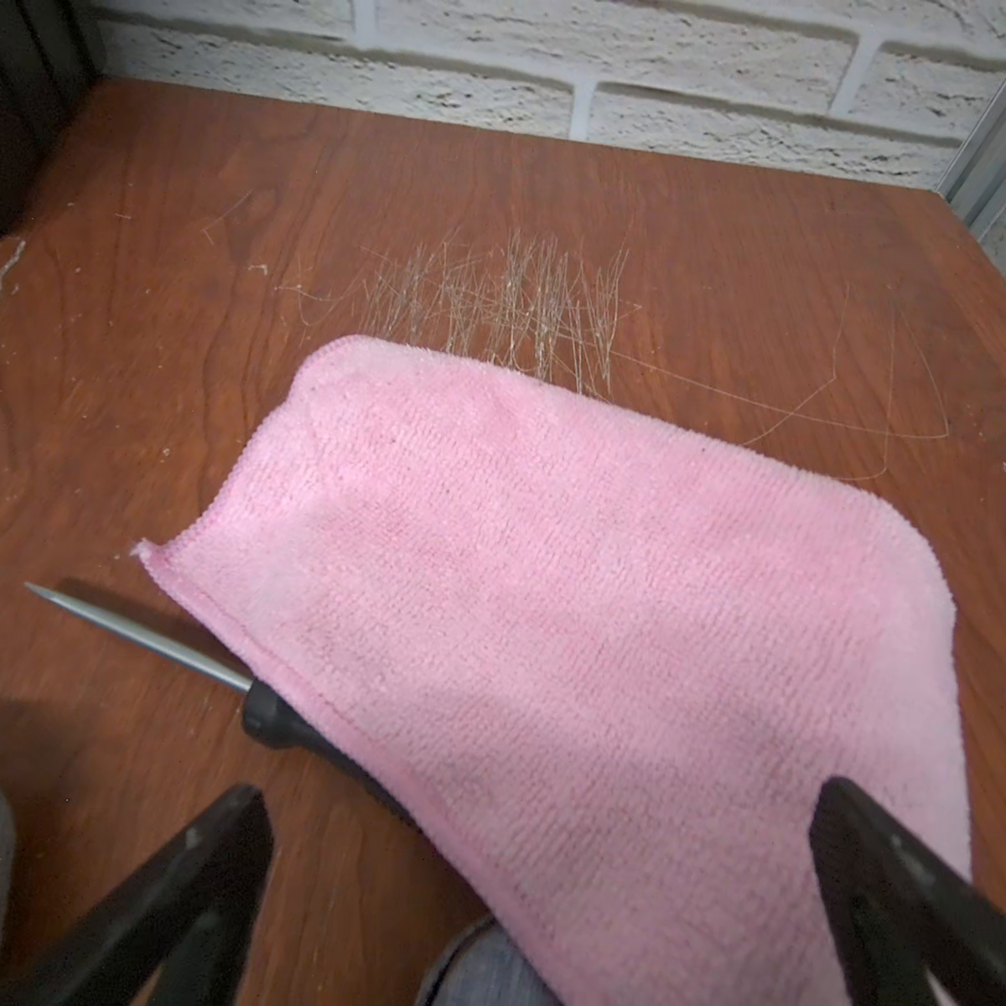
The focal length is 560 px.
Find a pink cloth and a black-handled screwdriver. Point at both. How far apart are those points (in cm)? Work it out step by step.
Pink cloth: pixel (601, 626), depth: about 14.0 cm
Black-handled screwdriver: pixel (272, 721), depth: about 13.2 cm
Offset across the image: about 8.0 cm
Depth offset = 14.0 - 13.2 = 0.8 cm
Total distance = sqrt(offset across the image^2 + depth offset^2) = sqrt(8.0^2 + 0.8^2) = 8.0 cm
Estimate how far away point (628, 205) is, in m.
0.318
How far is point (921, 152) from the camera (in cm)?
39.1
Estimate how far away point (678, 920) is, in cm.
10.5
